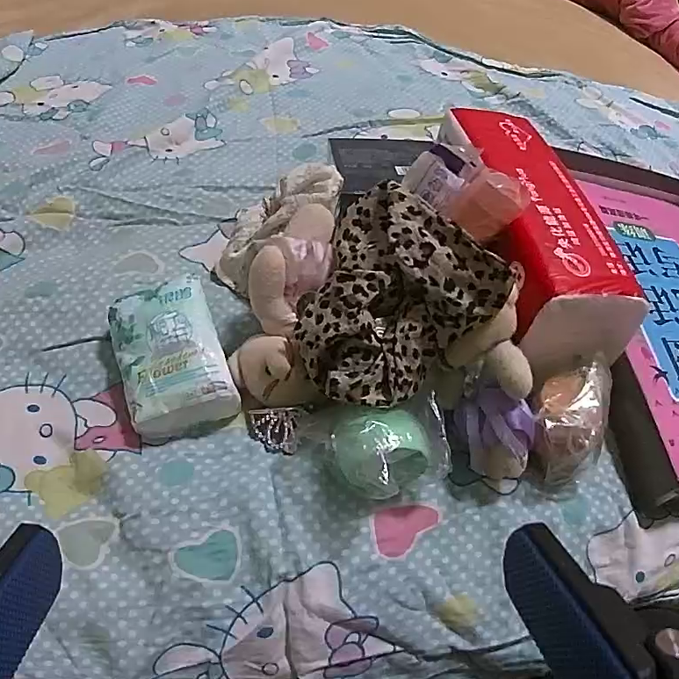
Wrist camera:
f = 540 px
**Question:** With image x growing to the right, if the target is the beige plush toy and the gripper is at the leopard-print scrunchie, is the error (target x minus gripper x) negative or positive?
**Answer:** Negative

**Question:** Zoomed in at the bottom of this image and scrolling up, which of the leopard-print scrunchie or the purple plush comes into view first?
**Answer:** The purple plush

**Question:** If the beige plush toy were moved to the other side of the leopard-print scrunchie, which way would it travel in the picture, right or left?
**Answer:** Right

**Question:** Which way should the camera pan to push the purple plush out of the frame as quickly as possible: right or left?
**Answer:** Left

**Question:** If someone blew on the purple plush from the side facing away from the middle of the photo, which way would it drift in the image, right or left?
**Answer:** Left

